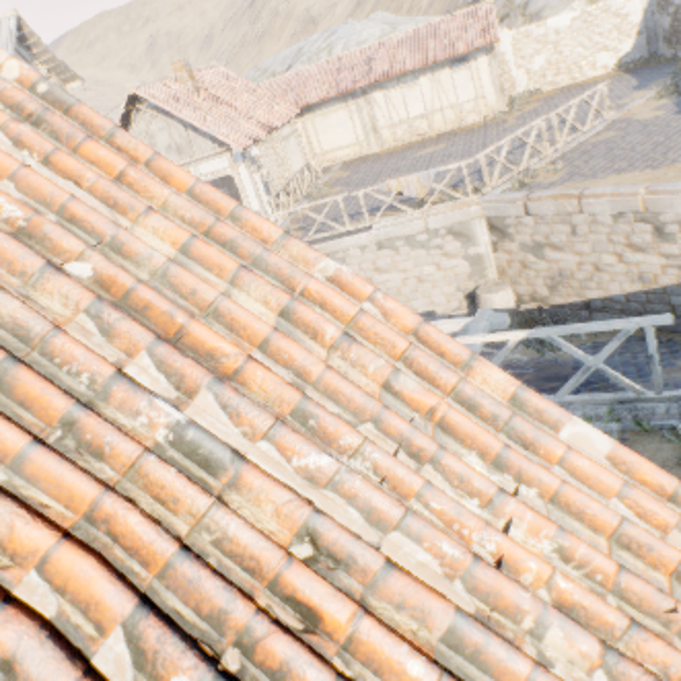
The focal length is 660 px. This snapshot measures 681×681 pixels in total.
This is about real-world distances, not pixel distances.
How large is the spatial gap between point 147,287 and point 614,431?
663cm

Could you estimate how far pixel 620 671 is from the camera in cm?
187

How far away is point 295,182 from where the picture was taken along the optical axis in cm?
2483

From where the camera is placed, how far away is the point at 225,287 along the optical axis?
2.36m

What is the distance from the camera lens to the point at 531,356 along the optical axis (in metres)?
16.6

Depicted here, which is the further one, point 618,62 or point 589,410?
point 618,62

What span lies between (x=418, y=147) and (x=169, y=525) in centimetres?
2824

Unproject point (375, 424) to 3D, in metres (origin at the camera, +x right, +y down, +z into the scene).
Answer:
(0.10, 0.27, 2.20)

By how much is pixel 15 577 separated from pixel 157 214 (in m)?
1.41

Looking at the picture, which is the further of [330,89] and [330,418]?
[330,89]

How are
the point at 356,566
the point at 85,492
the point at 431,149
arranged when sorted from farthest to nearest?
the point at 431,149 → the point at 356,566 → the point at 85,492

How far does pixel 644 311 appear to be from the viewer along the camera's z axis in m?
16.1

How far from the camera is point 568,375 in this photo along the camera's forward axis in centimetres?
1540

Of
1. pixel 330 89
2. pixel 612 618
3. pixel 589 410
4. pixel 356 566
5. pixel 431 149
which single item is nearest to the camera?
pixel 356 566

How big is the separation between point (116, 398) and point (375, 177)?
80.0ft

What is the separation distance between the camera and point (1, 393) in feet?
5.42

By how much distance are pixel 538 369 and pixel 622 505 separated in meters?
14.0

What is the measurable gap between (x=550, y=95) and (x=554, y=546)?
30.7 metres

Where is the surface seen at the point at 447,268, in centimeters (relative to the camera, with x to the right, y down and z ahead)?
(294, -208, 1889)

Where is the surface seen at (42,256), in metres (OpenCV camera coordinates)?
(-0.95, -0.27, 2.00)

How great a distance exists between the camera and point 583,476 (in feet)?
7.99

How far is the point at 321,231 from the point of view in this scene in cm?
2042
